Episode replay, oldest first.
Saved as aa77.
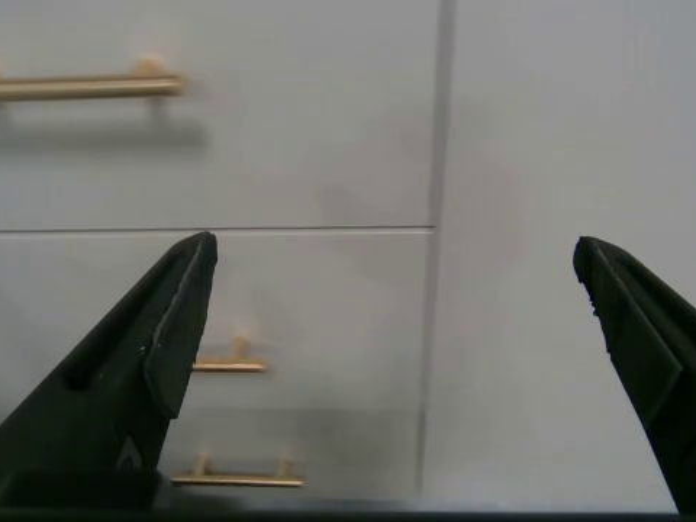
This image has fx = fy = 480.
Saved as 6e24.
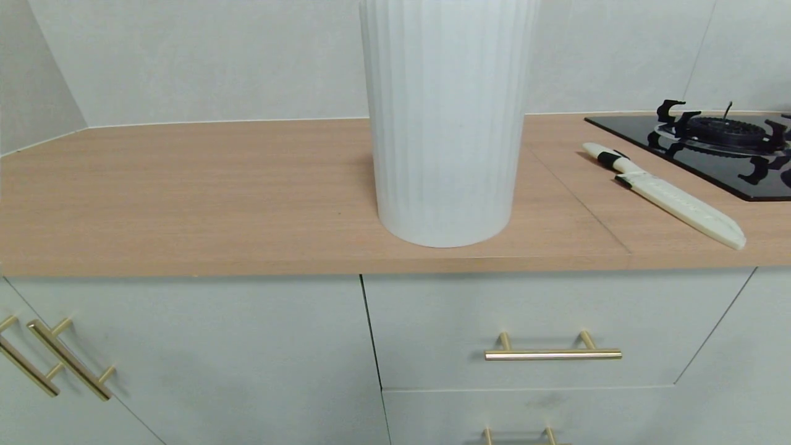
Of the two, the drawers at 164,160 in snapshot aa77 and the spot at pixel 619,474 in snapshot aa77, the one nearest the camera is the drawers at 164,160 in snapshot aa77.
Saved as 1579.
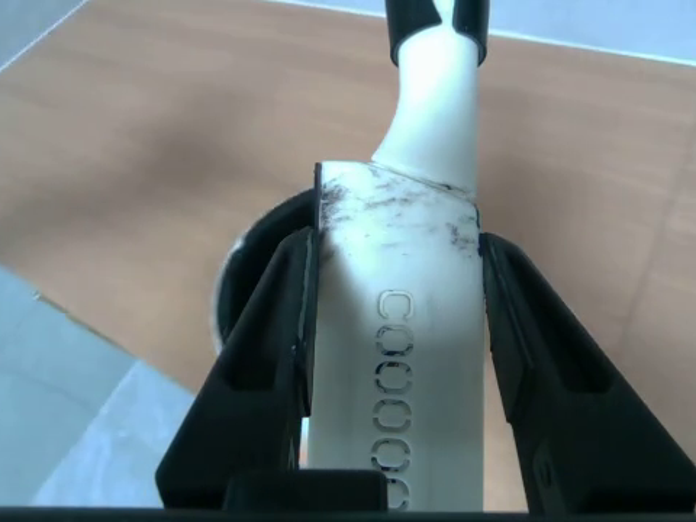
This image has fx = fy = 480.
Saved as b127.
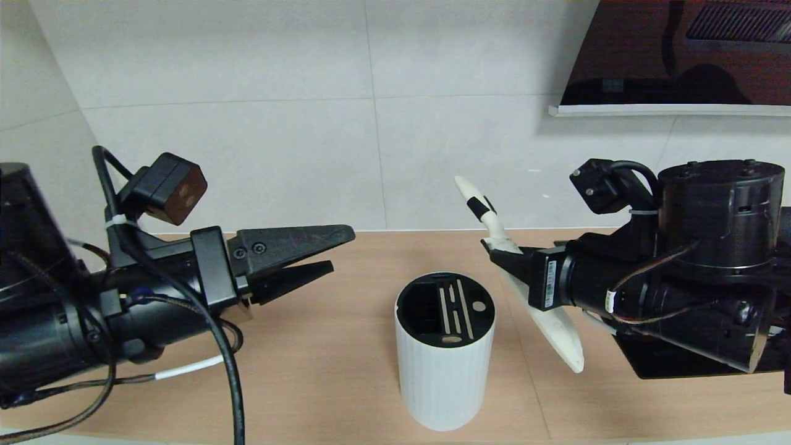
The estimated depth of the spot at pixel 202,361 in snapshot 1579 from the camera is 0.465 m.
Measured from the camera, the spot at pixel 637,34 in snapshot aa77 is 0.208 m away.
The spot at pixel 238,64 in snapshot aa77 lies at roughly 0.216 m from the camera.
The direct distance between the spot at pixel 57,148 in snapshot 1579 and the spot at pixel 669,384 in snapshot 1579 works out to 0.834 m.
